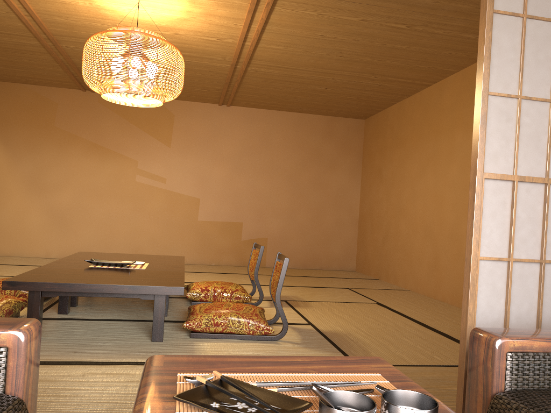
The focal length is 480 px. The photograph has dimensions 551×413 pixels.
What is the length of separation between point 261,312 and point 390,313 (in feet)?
5.00

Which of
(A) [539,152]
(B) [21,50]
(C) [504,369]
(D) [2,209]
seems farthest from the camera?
(D) [2,209]

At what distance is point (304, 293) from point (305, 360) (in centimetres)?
418

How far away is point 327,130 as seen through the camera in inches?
305

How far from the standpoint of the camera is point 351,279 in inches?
261

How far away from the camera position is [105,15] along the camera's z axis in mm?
4235

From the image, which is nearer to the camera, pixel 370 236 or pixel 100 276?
pixel 100 276

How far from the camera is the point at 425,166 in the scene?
18.8ft

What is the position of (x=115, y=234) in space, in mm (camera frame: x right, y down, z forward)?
(-2389, 280, 7145)

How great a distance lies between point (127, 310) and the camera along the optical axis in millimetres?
3759

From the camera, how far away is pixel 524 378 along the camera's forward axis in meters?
1.25

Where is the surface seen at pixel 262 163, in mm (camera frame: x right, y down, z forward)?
(-209, -828, 7546)

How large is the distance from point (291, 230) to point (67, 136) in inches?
144

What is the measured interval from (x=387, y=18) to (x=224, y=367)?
370 cm

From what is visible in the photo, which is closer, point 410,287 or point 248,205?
point 410,287

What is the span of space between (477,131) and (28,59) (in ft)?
18.6

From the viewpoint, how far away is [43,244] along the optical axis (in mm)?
6958

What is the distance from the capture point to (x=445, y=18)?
387 cm

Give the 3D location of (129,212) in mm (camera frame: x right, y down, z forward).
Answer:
(-2190, -50, 7177)

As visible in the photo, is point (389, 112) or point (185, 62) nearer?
point (185, 62)

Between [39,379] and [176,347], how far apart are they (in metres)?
0.81

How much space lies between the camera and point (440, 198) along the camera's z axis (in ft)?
17.6

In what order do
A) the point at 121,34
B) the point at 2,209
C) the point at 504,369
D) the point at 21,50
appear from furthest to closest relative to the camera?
the point at 2,209 > the point at 21,50 > the point at 121,34 > the point at 504,369
